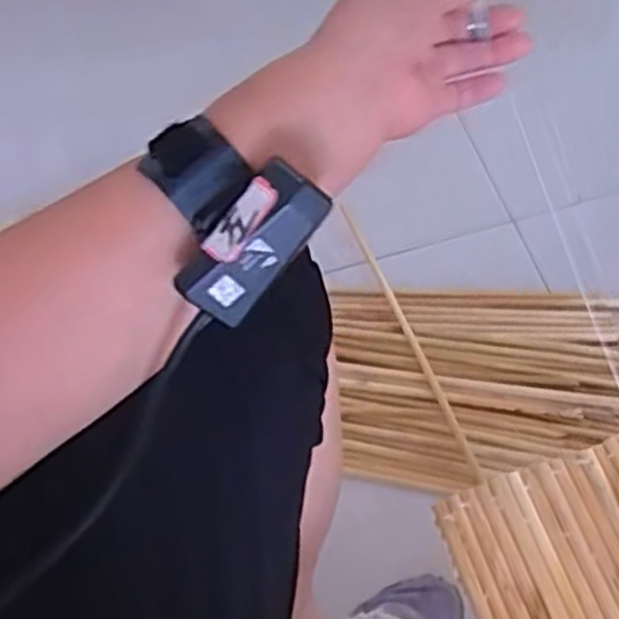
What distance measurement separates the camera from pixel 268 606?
1.592 ft

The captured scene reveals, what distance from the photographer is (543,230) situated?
99.2 centimetres

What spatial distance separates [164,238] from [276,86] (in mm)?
84

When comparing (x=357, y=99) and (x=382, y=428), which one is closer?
(x=357, y=99)

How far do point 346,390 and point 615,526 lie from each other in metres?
0.434

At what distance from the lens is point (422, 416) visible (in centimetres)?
83.9

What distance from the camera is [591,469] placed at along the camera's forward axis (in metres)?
0.470

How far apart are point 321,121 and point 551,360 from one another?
1.821 feet

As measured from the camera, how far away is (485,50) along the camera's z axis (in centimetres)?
46.6

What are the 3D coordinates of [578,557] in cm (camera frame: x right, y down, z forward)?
(15.1, 13.9, 44.4)

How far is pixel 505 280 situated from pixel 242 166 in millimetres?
710

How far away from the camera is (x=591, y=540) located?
17.63 inches

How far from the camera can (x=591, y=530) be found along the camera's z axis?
451mm

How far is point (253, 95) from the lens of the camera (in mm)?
374

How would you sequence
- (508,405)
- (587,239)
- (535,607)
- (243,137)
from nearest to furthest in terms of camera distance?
1. (243,137)
2. (535,607)
3. (508,405)
4. (587,239)

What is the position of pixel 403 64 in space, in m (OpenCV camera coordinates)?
(0.047, -0.121, 0.404)

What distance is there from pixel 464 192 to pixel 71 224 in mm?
666

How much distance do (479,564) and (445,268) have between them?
60.2cm

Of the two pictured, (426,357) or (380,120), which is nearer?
(380,120)

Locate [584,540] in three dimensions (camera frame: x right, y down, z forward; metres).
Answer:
(0.155, 0.131, 0.449)

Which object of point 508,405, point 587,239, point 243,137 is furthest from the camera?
point 587,239

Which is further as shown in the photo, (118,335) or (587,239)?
(587,239)

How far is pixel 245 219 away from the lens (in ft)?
1.131
